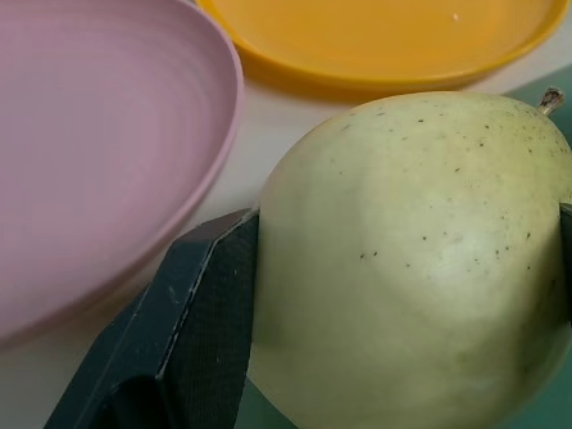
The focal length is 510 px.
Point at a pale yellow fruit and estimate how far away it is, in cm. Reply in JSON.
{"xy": [413, 306], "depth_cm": 8.3}
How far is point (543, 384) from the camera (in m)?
0.096
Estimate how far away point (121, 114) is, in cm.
21.3
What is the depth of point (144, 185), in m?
0.188
